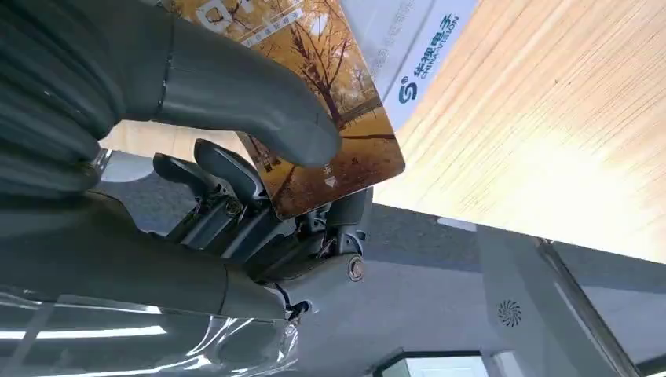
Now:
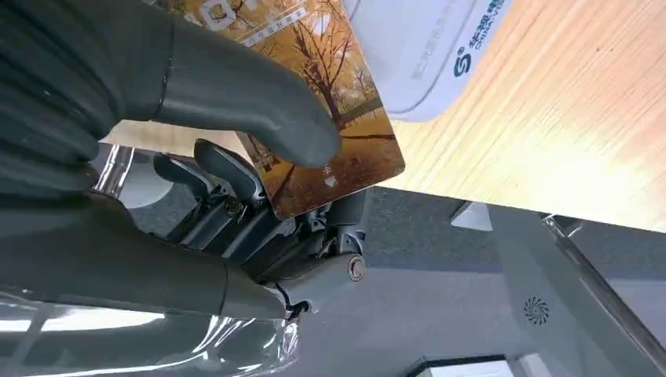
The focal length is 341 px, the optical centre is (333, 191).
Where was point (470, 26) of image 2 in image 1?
[416, 57]
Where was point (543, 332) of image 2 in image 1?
[515, 334]
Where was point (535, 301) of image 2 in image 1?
[509, 304]
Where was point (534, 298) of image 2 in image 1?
[509, 300]
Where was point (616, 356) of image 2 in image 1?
[579, 362]
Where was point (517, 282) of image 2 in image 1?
[495, 284]
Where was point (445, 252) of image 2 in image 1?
[429, 248]
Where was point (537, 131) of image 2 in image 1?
[496, 153]
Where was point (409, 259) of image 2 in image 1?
[393, 253]
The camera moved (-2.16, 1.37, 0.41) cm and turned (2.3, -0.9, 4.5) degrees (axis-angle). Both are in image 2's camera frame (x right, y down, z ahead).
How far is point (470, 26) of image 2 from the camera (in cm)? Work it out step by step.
In image 1: (416, 57)
Lens distortion: small
With the camera's turn undone = (416, 57) rotated by (-2.3, 0.9, -4.5) degrees = (410, 66)
Disparity in x = 410 − 470 = -60 px
Pixels from centre = 410 − 333 = 77 px
Depth = (focal length × move right − pixels from centre × move ahead) ÷ disparity = (341 × (-2.16) − 77 × 0.41) ÷ (-60) = (-736.56 − 31.57) ÷ (-60) = -768.13 ÷ (-60) = 12.8 cm
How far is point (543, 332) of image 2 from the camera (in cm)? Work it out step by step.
In image 1: (515, 334)
Lens distortion: small
With the camera's turn undone = (515, 334) rotated by (-2.3, 0.9, -4.5) degrees = (537, 336)
Disparity in x = 537 − 543 = -6 px, too small to triangulate
Estimated depth ≈ 112.5 cm
